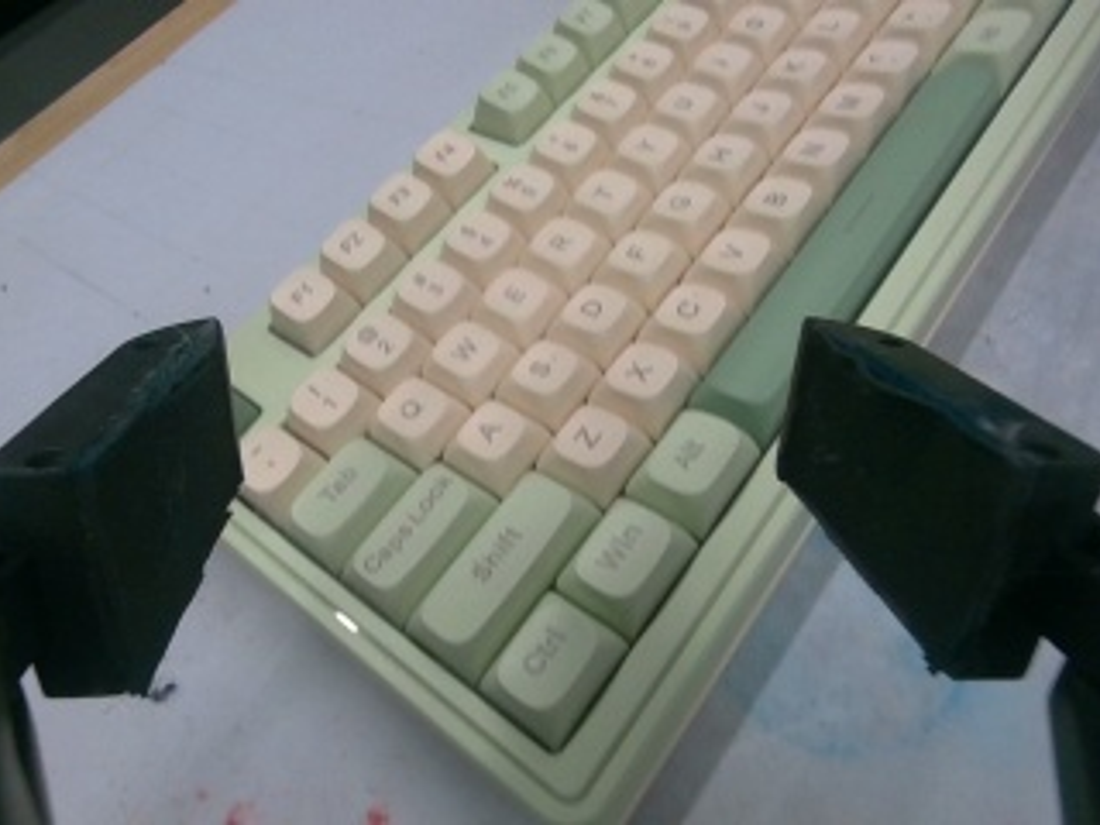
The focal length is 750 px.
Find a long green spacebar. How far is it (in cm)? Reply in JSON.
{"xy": [837, 266], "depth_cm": 16.0}
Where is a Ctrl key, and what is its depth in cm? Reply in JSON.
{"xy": [565, 651], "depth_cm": 12.9}
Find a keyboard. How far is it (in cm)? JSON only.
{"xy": [730, 166], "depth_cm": 18.2}
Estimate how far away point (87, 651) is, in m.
0.074
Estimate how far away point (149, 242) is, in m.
0.292
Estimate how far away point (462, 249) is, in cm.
18.5
